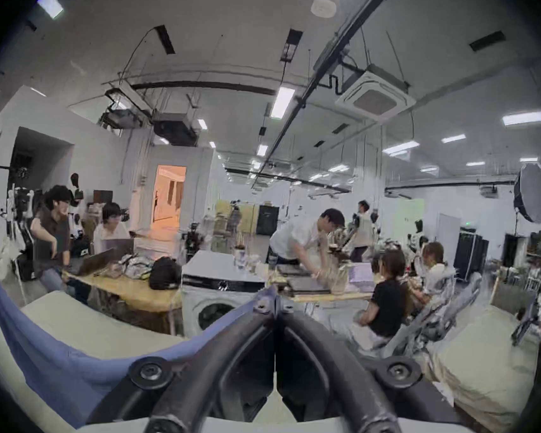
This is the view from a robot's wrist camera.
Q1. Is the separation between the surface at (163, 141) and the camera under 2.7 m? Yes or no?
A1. no

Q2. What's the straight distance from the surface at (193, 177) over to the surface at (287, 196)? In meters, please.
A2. around 4.56 m

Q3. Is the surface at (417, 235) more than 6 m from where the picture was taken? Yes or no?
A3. no

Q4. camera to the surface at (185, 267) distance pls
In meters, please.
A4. around 1.16 m

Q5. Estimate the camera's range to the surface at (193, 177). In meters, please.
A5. around 5.55 m

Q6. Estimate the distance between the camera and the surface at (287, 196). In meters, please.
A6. around 8.58 m

